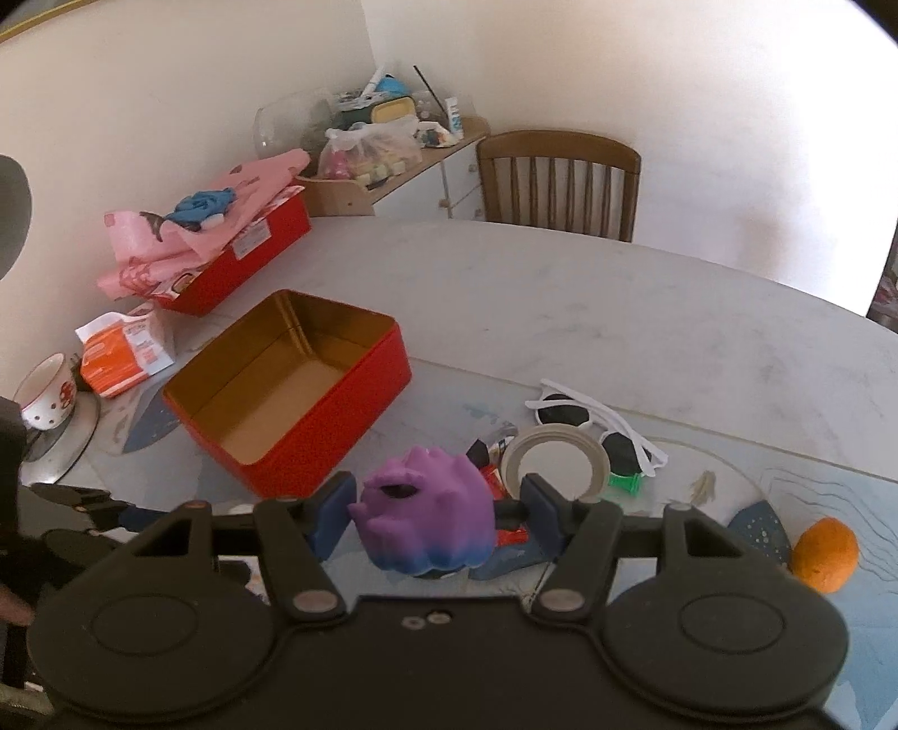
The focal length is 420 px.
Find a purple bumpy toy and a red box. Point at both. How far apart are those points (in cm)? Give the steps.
Purple bumpy toy: pixel (422, 515), depth ≈ 11.7 cm
Red box: pixel (282, 393), depth ≈ 40.7 cm
Gap across the image ≈ 15.8 cm
Depth gap = 40.7 - 11.7 = 29.0 cm
Distance = √(gap across the image² + depth gap²) = √(15.8² + 29.0²) = 33.0 cm
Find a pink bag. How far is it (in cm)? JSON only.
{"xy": [154, 249], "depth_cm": 45.6}
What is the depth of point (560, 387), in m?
0.345
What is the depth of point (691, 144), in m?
0.808
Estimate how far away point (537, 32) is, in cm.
77.9
